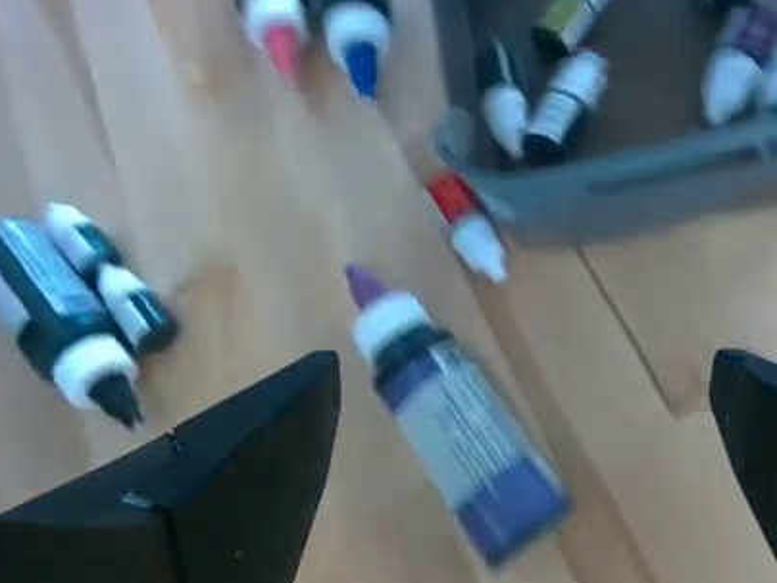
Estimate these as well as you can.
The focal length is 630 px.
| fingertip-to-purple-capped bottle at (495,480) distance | 9.7 centimeters |
